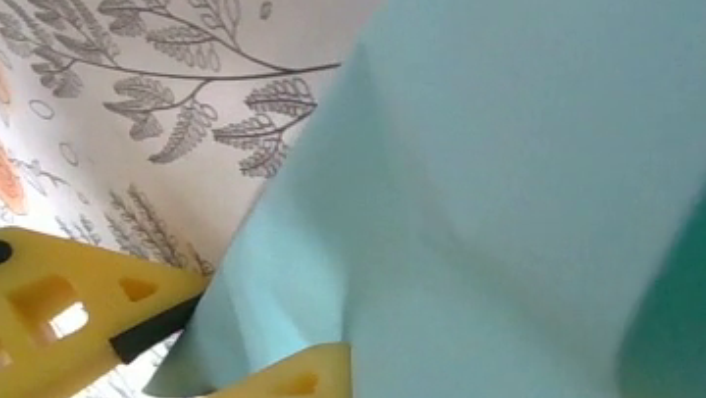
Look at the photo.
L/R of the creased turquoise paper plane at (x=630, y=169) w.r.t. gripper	Right.
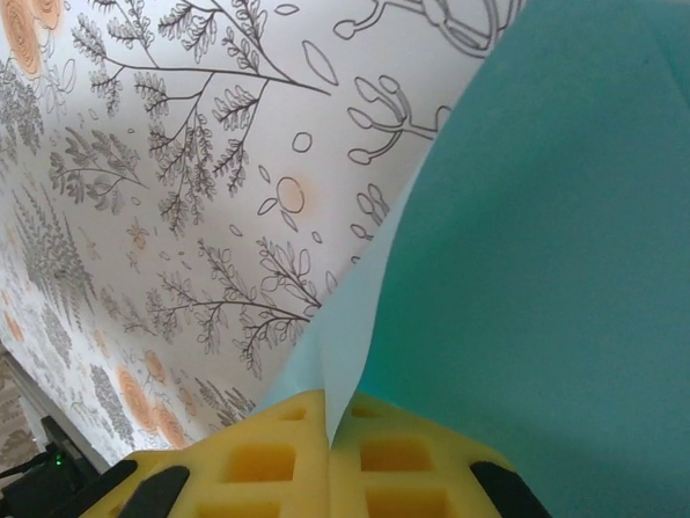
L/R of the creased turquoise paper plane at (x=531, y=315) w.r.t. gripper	Right.
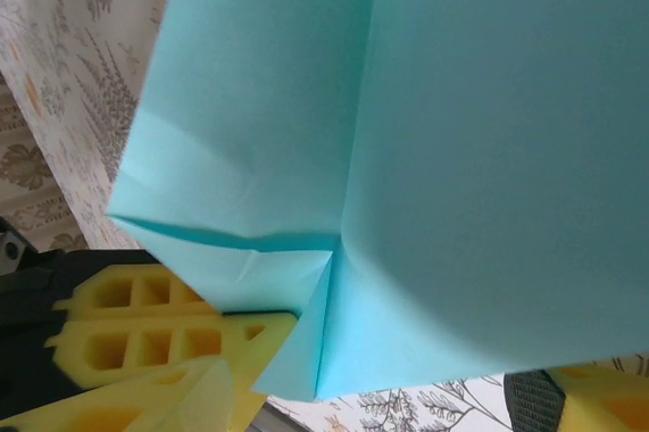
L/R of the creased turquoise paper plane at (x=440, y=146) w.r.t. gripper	Right.
